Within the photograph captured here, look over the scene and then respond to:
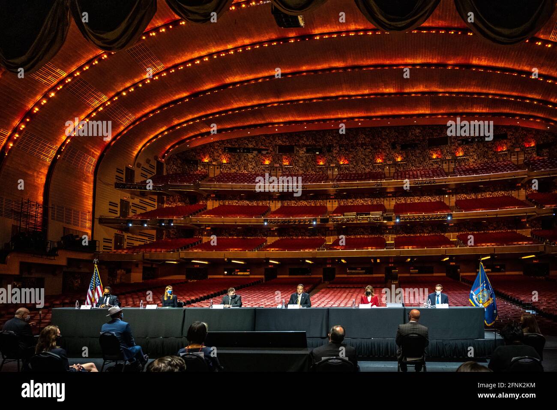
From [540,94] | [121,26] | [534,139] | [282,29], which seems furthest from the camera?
[534,139]

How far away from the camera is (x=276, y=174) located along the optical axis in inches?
1193

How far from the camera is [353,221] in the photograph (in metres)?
25.4

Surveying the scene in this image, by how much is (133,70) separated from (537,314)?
19252mm

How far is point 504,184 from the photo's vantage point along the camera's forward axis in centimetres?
2627

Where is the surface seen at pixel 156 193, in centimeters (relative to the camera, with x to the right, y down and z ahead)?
(-807, -75, 2756)

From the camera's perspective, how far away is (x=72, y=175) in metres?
21.8

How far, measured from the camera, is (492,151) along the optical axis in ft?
91.0

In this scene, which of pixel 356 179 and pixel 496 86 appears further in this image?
pixel 356 179

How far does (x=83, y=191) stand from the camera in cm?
2283

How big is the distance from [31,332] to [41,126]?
1503 cm

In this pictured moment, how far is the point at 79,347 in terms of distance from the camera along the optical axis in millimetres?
8680

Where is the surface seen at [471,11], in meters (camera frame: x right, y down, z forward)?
(3.15, -3.15, 6.82)

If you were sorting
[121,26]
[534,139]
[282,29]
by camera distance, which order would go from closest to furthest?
[121,26] → [282,29] → [534,139]

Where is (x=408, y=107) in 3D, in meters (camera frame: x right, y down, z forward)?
(7.95, -6.01, 25.62)

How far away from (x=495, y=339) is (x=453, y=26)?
13985 mm

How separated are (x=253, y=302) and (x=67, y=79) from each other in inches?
483

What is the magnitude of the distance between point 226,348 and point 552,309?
11.7m

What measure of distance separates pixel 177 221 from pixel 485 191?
20.0 m

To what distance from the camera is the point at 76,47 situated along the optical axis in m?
16.7

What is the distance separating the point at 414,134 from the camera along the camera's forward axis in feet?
96.6

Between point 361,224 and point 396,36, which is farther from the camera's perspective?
point 361,224

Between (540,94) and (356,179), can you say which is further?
(356,179)
